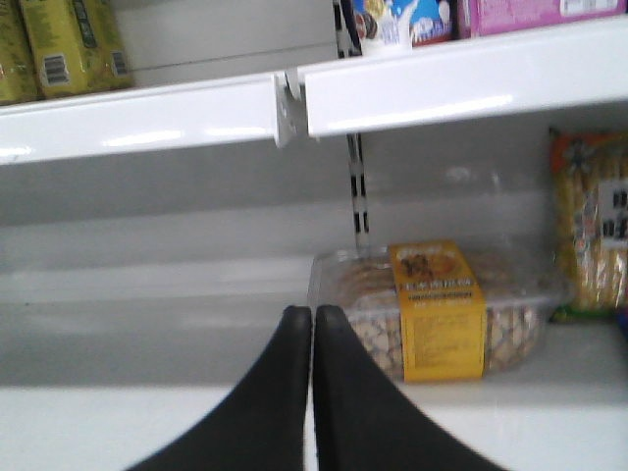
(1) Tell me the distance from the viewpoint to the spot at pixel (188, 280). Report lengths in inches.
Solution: 27.8 inches
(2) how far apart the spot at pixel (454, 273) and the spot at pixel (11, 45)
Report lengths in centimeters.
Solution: 47.6 centimeters
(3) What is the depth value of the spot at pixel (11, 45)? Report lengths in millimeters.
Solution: 466 millimeters
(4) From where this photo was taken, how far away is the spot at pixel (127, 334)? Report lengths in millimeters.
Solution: 628 millimeters
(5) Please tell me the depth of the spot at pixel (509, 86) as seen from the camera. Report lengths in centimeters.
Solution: 20.7 centimeters
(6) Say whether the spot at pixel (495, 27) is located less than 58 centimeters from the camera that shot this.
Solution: Yes
